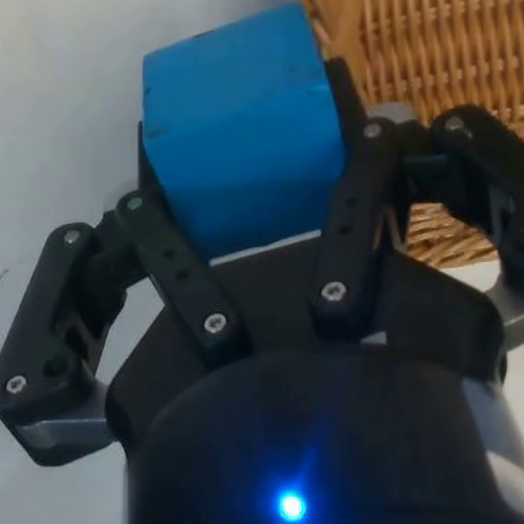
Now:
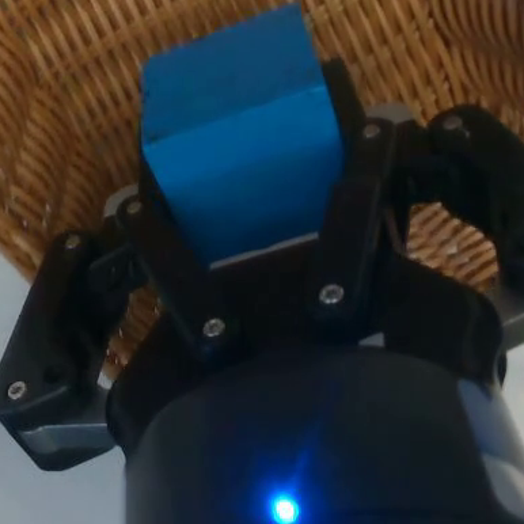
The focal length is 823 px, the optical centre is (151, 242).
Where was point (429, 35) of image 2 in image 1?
out of view
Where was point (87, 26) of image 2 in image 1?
out of view
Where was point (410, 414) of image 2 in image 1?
on the gripper
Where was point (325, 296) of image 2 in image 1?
moved
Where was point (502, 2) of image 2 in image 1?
out of view
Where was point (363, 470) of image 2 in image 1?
on the gripper
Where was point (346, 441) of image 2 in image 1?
on the gripper
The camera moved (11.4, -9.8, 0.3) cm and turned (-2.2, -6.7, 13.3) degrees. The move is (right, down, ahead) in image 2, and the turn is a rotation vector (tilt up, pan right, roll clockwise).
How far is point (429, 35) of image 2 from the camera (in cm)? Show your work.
Same point in image 1: out of view, so can't triangulate
Depth ≈ 28.6 cm
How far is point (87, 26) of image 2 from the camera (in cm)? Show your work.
Same point in image 1: out of view, so can't triangulate
Depth ≈ 27.9 cm
